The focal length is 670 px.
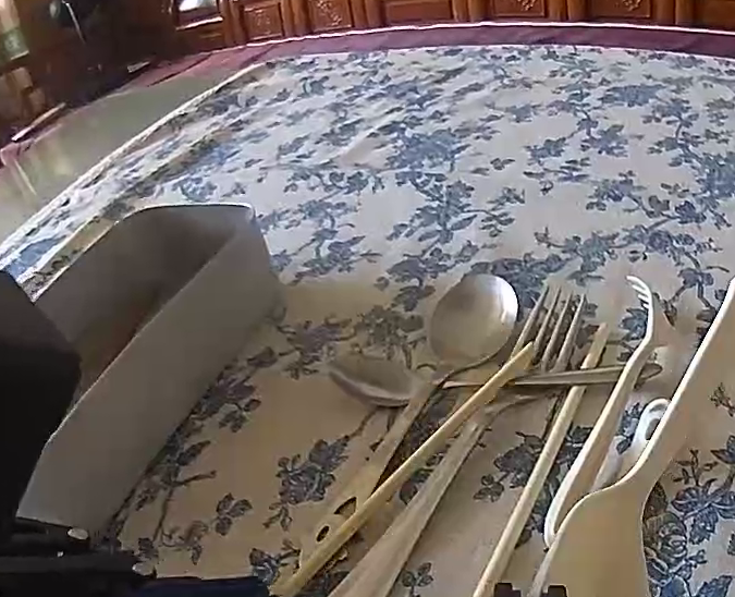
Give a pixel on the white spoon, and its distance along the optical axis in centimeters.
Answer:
(648, 449), 21.7 centimeters

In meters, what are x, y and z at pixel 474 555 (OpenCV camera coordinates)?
(0.035, 0.088, 0.218)

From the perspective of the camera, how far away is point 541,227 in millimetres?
379

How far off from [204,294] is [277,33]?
1522 mm

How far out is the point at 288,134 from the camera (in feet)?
2.040

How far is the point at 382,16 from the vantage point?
148.5 centimetres

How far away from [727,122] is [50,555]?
0.515 metres

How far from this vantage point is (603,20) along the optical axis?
1.217 m

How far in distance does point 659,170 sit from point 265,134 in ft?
1.232

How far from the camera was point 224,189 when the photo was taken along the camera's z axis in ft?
1.791

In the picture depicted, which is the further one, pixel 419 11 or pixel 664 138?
pixel 419 11

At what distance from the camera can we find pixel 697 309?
291mm

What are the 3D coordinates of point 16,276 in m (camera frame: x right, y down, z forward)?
(-0.323, -0.036, 0.557)

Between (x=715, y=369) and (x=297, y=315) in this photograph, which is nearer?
(x=715, y=369)

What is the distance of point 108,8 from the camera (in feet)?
6.172

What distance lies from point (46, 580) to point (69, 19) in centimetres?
199.6

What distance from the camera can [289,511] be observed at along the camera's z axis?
256 millimetres

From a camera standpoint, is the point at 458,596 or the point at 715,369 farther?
the point at 715,369
